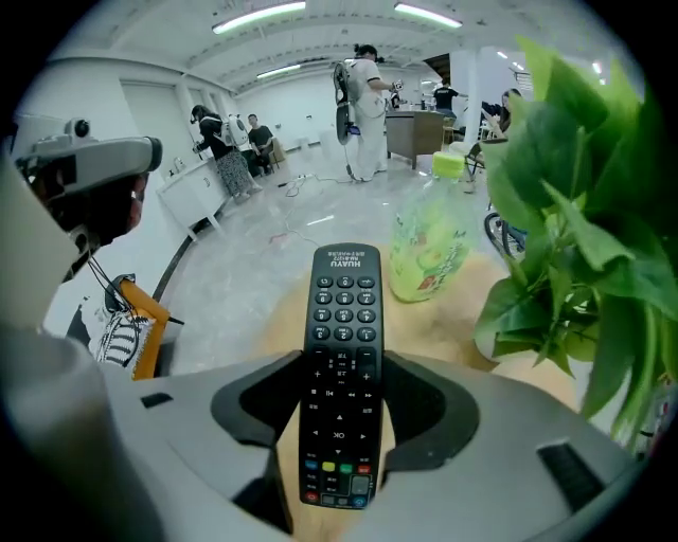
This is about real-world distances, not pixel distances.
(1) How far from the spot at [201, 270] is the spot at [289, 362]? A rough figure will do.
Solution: roughly 1.7 m
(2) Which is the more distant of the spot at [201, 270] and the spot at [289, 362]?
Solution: the spot at [201, 270]
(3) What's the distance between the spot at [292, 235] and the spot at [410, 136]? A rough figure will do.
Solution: roughly 1.9 m
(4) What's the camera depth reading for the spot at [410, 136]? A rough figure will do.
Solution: roughly 1.6 m
